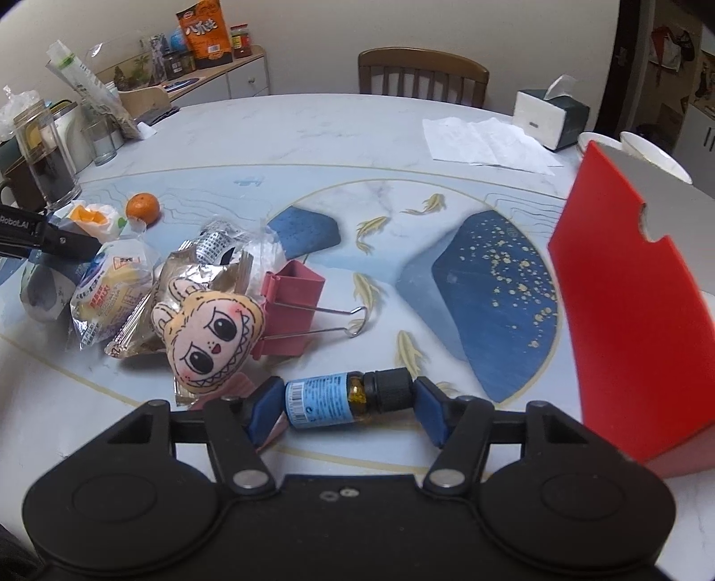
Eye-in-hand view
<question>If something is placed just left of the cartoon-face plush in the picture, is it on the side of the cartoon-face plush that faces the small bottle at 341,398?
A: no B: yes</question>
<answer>A: no</answer>
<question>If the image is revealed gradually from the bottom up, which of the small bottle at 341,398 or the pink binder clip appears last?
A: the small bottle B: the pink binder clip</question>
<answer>B: the pink binder clip</answer>
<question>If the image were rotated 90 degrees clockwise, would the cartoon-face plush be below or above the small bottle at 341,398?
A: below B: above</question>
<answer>B: above</answer>
